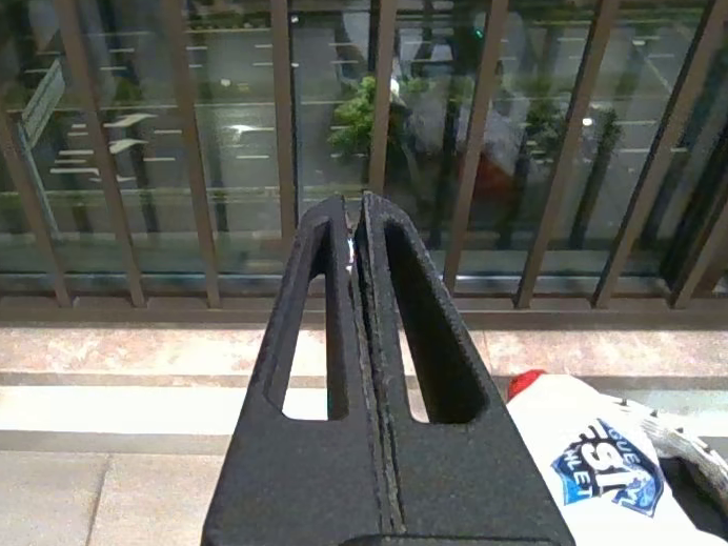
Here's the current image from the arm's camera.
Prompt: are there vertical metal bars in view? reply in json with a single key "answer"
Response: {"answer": "yes"}

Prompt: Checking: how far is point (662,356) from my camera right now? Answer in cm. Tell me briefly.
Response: The camera sees point (662,356) at a depth of 127.0 cm.

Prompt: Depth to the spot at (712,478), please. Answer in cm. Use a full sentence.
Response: Relative to the camera, the spot at (712,478) sits at a depth of 90.2 cm.

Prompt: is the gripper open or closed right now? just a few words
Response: it's closed

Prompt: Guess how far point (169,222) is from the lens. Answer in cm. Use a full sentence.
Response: From where the picture was taken, point (169,222) is about 111.5 cm away.

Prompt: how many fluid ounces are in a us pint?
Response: there are 16 us fluid ounces in a us pint.

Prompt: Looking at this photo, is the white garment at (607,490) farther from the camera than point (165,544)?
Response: No

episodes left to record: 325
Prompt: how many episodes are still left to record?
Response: there are 325 episodes left to record.

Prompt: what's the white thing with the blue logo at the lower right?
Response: it looks like a piece of white fabric, maybe a shirt, with a blue logo printed on it.

